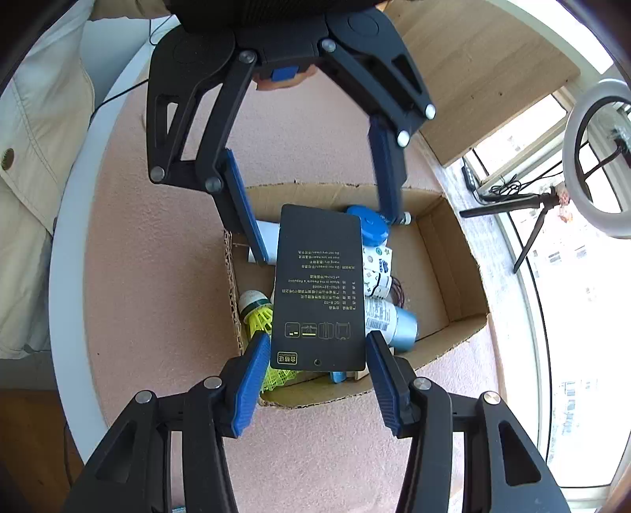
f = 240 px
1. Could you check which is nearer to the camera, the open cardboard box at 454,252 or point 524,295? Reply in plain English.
Between the open cardboard box at 454,252 and point 524,295, the one more in the foreground is the open cardboard box at 454,252.
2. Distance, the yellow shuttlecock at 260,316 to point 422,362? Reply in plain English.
A straight line from the yellow shuttlecock at 260,316 to point 422,362 would be 0.149m long.
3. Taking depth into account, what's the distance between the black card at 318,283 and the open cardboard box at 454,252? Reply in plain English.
Measured in 3D, the distance from the black card at 318,283 to the open cardboard box at 454,252 is 0.238m.
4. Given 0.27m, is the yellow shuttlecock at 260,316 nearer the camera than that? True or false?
true
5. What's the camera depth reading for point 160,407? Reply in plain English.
In this image, the depth of point 160,407 is roughly 0.061m.
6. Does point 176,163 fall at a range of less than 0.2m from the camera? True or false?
true
